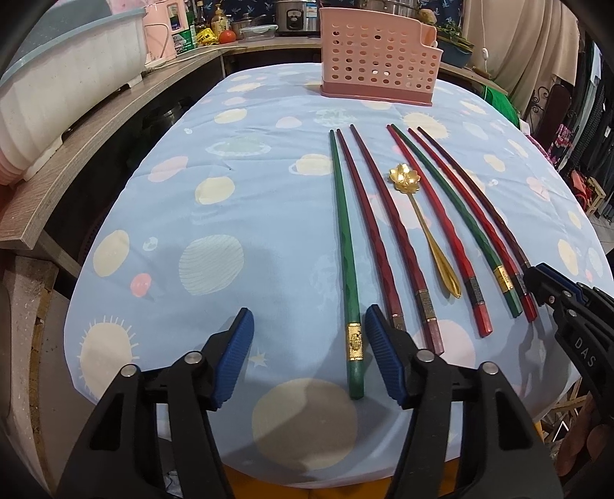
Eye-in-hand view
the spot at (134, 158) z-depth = 0.504 m.
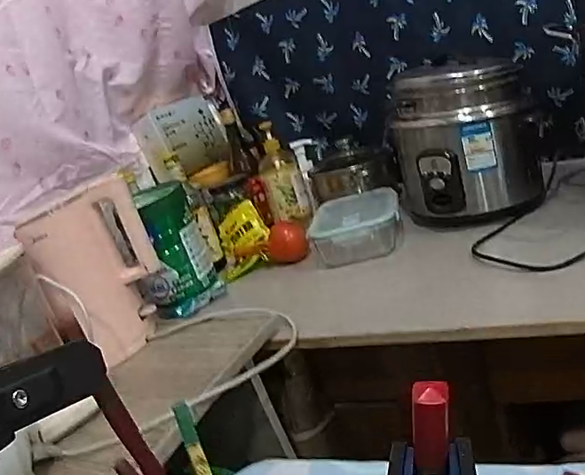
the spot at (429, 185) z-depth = 0.870 m.
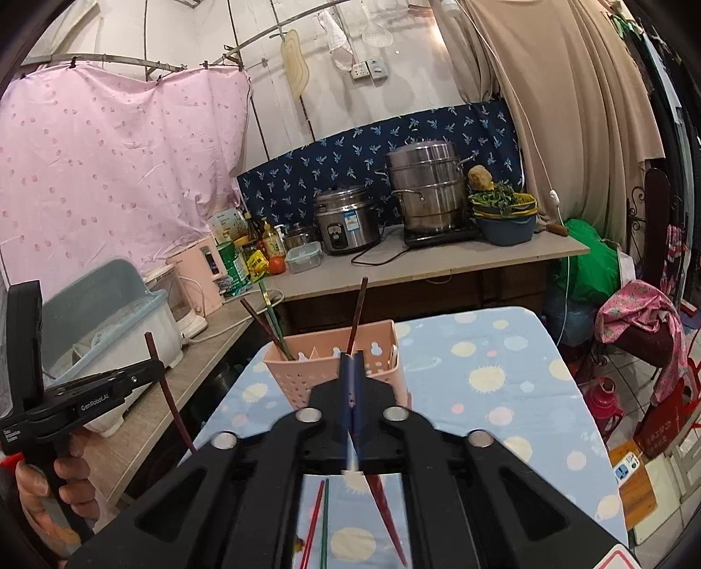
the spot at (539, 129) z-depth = 0.789 m.
